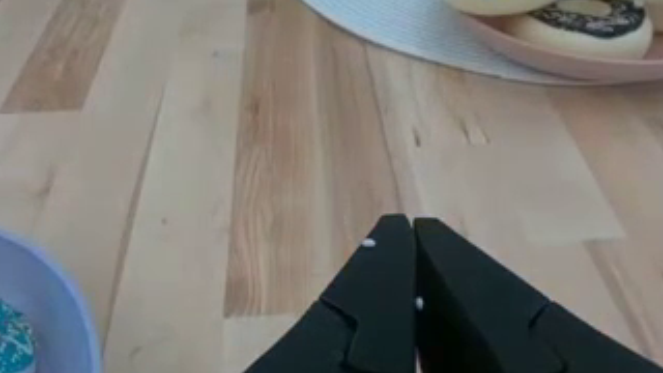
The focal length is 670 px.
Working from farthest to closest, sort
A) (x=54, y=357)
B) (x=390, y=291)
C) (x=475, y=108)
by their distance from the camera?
(x=475, y=108), (x=54, y=357), (x=390, y=291)

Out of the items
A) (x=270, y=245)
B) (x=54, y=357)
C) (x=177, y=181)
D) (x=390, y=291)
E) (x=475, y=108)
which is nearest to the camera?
(x=390, y=291)

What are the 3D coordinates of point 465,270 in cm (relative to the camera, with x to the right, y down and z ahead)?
(1.7, 1.0, 8.6)

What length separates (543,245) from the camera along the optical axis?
0.964ft

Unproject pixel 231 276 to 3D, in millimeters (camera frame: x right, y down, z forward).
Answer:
(-41, 37, 284)

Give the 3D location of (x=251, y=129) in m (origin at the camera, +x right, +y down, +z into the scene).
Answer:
(-0.042, -0.031, 0.359)

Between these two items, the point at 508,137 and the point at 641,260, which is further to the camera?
the point at 508,137

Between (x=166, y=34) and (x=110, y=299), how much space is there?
0.699 ft

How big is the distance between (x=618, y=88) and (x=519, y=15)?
0.233ft

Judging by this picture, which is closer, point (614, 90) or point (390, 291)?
point (390, 291)

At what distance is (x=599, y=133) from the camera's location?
1.150ft

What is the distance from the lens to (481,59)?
40.1 cm

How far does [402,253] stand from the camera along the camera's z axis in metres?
0.092

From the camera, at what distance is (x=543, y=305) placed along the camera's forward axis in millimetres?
75

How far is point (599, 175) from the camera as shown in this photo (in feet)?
1.074

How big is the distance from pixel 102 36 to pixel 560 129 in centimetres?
28.8

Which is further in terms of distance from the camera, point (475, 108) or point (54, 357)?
point (475, 108)

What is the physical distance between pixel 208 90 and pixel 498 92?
0.544ft

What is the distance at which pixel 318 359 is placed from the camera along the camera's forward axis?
64 mm

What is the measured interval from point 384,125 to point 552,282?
0.124 metres

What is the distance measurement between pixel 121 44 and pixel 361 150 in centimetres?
18.4

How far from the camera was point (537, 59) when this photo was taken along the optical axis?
37.0 centimetres

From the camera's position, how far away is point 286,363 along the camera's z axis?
0.210 ft
